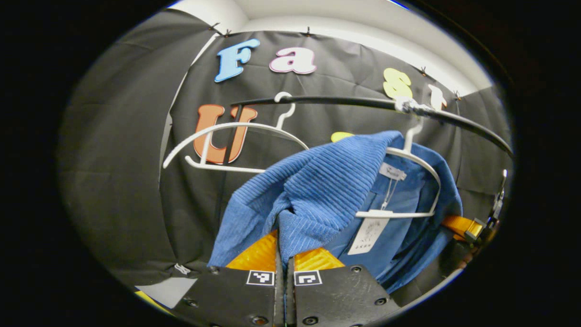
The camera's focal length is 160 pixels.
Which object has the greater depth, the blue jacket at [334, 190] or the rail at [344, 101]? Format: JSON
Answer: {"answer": "rail"}
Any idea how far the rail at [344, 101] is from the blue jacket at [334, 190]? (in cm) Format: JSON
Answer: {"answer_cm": 17.1}
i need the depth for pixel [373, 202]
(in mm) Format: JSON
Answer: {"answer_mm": 161}
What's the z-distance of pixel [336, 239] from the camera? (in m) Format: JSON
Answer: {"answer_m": 0.157}
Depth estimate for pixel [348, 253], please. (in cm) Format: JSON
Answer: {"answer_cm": 16.5}
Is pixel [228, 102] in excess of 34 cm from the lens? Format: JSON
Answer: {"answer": true}
